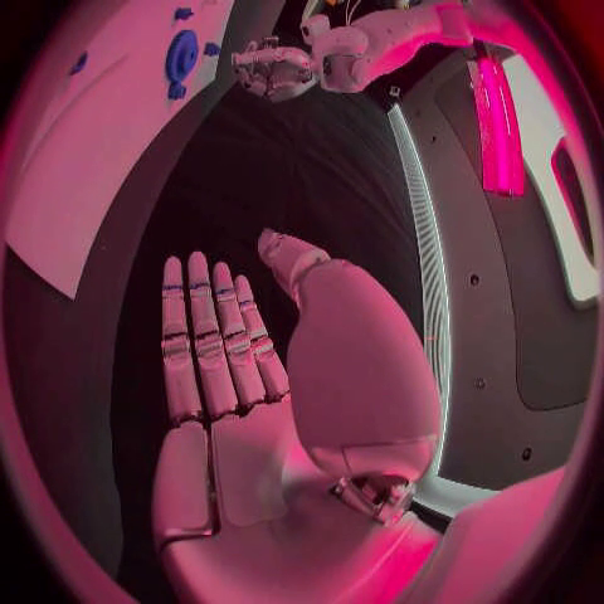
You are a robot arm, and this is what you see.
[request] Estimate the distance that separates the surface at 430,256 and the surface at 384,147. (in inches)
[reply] 39.2 in
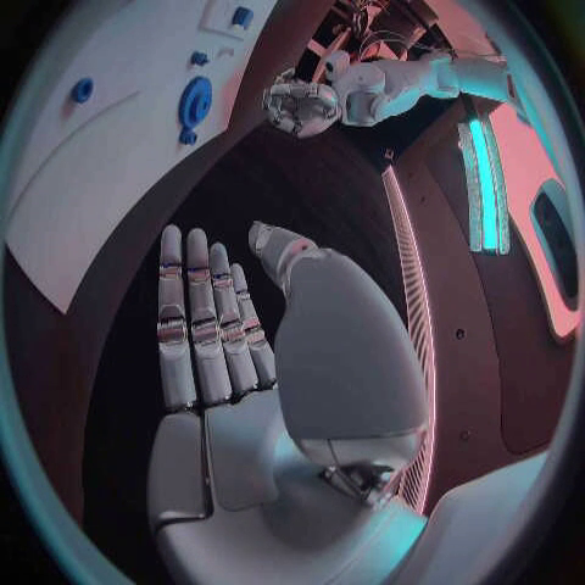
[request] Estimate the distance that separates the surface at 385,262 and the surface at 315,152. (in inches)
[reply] 40.1 in
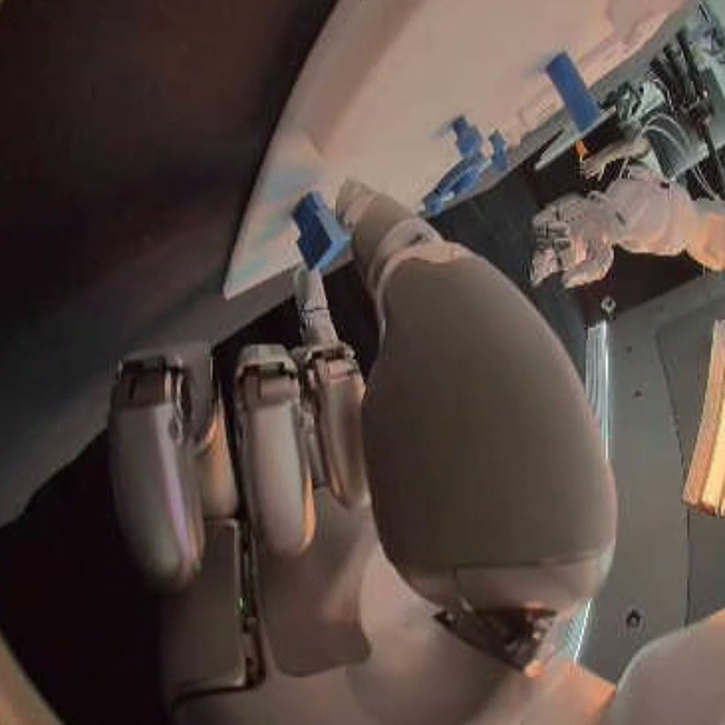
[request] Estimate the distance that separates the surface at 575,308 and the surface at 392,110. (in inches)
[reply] 108.9 in
